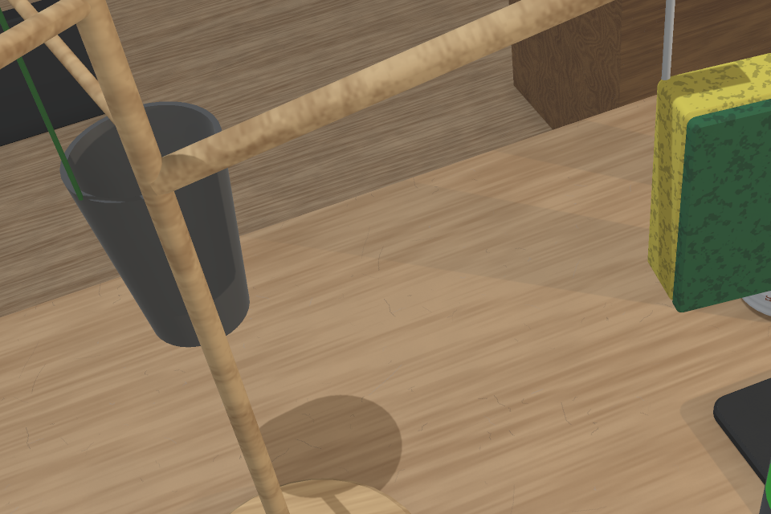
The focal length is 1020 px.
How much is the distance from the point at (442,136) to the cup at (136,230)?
About 5.3 ft, straight-line.
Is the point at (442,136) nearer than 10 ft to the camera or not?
yes
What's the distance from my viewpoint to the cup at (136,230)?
Estimated at 1.5 ft.
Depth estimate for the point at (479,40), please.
Depth: 1.1 ft.
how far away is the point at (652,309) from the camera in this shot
2.2 ft or so.
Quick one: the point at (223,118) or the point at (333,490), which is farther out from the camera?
That's the point at (223,118).
